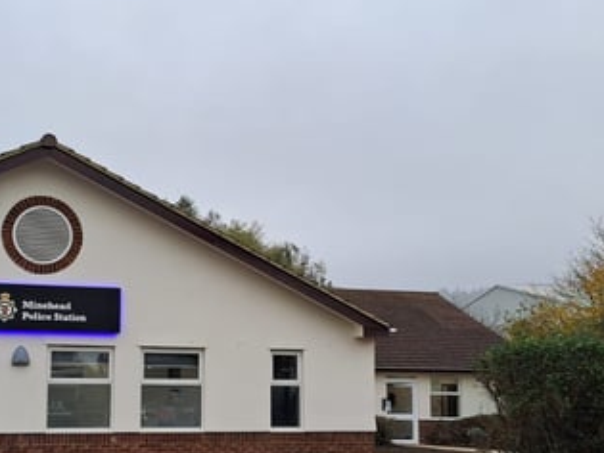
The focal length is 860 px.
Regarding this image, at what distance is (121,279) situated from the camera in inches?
604

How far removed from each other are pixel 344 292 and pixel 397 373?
7.75 m

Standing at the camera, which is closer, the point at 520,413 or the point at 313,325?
the point at 520,413

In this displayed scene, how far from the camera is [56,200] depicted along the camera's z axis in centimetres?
1525

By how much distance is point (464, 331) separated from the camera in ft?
110

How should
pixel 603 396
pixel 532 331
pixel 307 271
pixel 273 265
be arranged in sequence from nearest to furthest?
pixel 603 396 → pixel 273 265 → pixel 532 331 → pixel 307 271

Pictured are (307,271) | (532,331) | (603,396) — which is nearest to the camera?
(603,396)

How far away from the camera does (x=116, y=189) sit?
50.9 feet

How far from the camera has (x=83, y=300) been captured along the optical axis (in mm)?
14871

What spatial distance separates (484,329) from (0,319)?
23.9 metres

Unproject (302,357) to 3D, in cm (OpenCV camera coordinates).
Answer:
(-1, 252, 1644)

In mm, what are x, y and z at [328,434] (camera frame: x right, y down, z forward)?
(508, 3962, 16242)

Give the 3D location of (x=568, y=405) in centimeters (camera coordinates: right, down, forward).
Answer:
(410, 280, 1368)

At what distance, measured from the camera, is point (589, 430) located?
45.3 feet

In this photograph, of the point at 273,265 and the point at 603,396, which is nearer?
the point at 603,396

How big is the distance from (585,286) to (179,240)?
19.6 m

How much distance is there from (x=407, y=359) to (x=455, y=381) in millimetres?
1991

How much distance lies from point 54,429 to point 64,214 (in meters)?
3.85

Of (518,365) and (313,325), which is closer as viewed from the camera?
(518,365)

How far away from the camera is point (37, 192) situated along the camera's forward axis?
15.2m

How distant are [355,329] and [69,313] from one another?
18.1 ft

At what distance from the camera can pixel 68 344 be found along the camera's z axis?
1477 centimetres

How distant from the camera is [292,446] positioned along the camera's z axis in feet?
52.4
